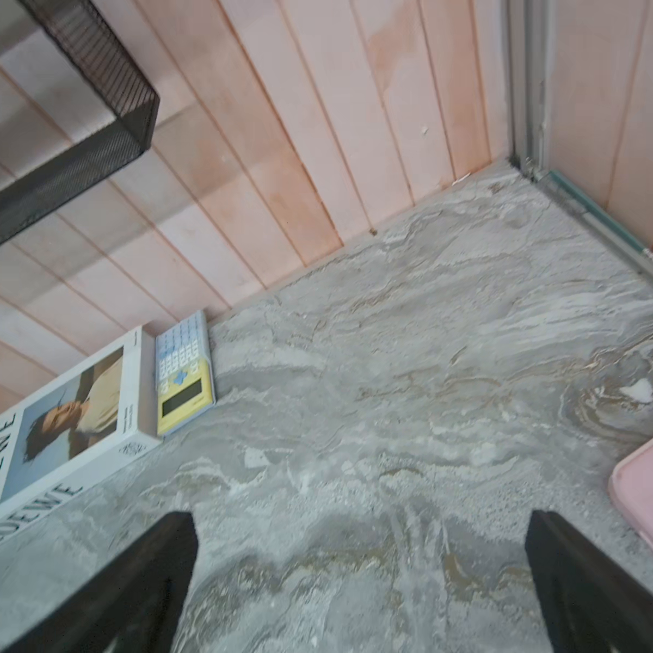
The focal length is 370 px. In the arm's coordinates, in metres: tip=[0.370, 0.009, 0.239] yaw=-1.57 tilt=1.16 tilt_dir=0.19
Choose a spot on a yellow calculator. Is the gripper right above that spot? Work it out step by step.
Yellow calculator: at (186, 398)
Spot straight below the gripper: (488, 592)
Error right in the image ≈ -0.336 m
Error up in the image ≈ 0.193 m
Image right, in the arm's axes = (cos(yaw), sin(yaw)) = (cos(-1.57), sin(-1.57)) = (0.001, -1.000)
Image up, in the arm's axes = (-sin(yaw), cos(yaw)) = (1.000, 0.001)
Move = error right × image right + error up × image up = -0.336 × (0.001, -1.000) + 0.193 × (1.000, 0.001) = (0.193, 0.336) m
Target = tip + move = (0.370, 0.009) + (0.193, 0.336) = (0.563, 0.345) m
Distance to move = √(0.193² + 0.336²) = 0.387 m
Lined up (within 0.02 m)? 0.387 ≥ 0.02, so no
